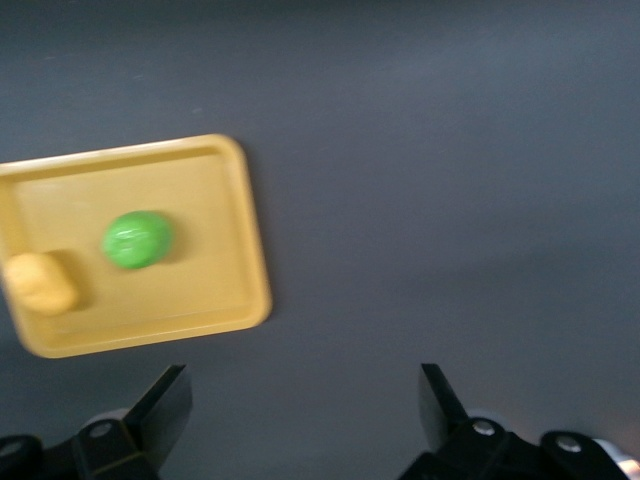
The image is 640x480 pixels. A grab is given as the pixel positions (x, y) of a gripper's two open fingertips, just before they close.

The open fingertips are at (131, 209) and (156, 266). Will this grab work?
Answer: Yes

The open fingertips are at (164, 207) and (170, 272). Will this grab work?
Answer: No

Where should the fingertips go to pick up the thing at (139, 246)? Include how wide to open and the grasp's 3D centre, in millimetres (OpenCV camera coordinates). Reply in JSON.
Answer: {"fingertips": [[120, 208], [158, 268]], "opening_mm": 90, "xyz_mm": [-238, -3, 501]}

